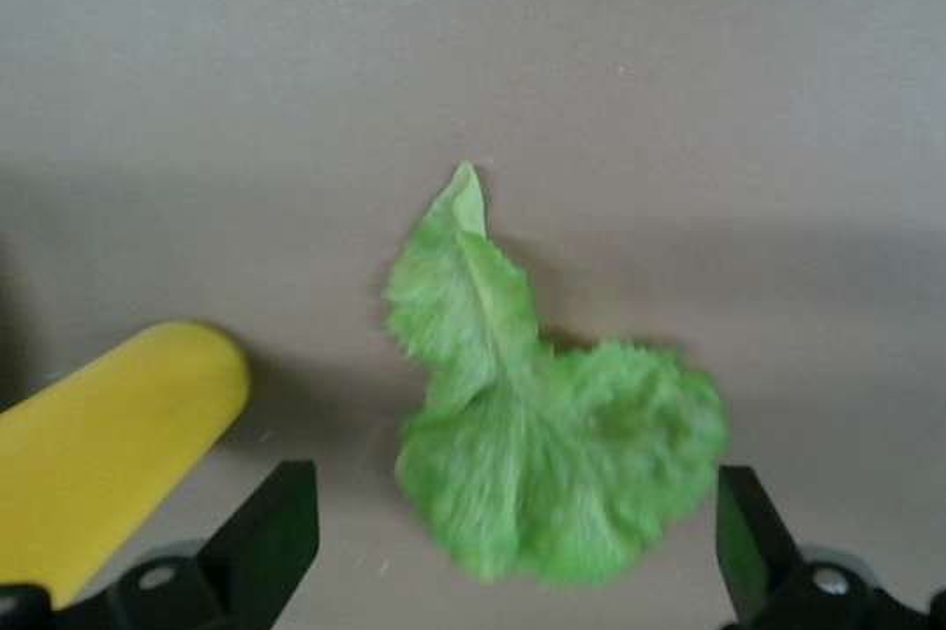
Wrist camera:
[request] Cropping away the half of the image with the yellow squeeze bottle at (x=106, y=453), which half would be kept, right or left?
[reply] right
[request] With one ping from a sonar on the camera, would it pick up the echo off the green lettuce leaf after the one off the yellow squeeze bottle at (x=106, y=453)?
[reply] yes
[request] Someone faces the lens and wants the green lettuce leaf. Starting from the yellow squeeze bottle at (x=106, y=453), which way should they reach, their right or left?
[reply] left
